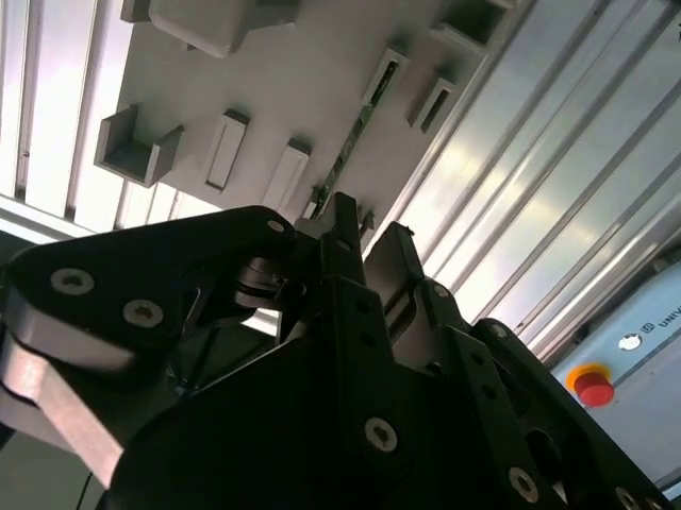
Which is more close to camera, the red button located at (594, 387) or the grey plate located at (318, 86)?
The grey plate
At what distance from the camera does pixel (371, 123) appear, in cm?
29 cm
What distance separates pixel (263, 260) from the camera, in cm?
11 cm
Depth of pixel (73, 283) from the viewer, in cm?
7 cm
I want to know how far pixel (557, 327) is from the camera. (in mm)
382 mm
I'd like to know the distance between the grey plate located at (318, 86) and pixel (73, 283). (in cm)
24 cm
